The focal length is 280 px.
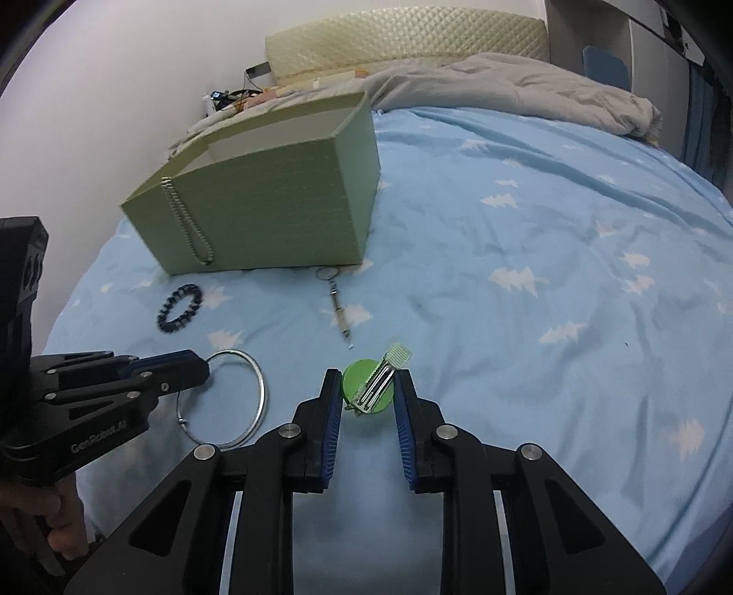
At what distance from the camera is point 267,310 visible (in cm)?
21.0

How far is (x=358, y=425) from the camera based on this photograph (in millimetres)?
139

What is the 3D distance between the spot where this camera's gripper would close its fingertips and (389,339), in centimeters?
5.1

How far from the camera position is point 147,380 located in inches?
4.42

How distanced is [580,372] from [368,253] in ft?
0.605

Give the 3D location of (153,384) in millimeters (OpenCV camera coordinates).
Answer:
(-112, 42, 115)

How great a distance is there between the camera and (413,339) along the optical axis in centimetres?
17.1

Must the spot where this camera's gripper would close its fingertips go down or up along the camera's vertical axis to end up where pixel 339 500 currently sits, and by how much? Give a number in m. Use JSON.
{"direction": "down", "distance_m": 0.058}

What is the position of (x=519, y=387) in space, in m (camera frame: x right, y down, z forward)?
(0.087, 0.045, 0.135)

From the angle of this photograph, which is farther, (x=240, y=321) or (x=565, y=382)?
(x=240, y=321)

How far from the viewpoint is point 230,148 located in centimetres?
31.3

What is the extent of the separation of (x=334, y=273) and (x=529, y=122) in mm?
577

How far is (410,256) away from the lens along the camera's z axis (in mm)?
221

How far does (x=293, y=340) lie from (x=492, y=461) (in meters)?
0.148

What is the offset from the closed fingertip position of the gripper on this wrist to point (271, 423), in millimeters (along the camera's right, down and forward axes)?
(-54, 31, 17)

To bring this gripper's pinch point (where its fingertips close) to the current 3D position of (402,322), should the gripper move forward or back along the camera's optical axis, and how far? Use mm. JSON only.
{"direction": "forward", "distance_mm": 53}

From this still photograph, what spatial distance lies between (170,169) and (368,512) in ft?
1.277

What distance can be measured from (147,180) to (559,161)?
0.528m

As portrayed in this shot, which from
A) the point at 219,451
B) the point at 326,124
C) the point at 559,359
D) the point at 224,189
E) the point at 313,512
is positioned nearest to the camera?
the point at 219,451

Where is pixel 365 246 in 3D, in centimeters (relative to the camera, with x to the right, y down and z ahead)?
(0.2, -5.1, 23.7)

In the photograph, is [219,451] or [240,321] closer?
[219,451]

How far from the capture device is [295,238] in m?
0.212

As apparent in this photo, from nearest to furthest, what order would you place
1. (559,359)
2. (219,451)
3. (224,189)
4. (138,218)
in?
(219,451) → (559,359) → (224,189) → (138,218)

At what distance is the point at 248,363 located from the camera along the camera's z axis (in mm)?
178

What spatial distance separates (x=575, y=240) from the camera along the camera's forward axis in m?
0.203

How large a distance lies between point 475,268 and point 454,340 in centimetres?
6.8

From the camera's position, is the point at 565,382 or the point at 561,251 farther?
the point at 561,251
